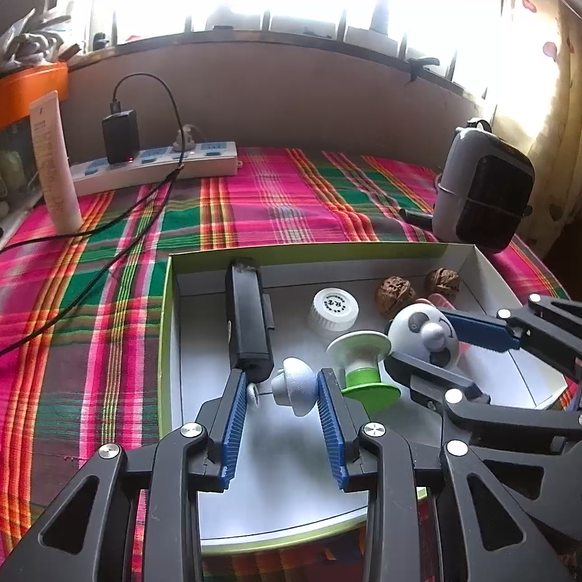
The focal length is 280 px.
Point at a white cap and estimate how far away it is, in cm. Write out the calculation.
Location: (333, 311)
Opposite edges: (310, 310), (358, 310)
Span in the image = 358 - 310 = 48 px
True span ≈ 2.8 cm
Depth = focal length * true span / span in the image = 280 * 2.8 / 48 = 16.3 cm
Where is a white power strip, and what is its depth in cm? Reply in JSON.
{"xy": [155, 165], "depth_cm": 27.2}
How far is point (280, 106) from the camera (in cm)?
40.2
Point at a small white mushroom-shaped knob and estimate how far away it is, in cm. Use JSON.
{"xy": [298, 386], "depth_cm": 10.5}
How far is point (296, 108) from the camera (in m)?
0.409
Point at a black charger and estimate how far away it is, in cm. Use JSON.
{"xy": [120, 135], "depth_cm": 25.1}
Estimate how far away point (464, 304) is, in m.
0.194
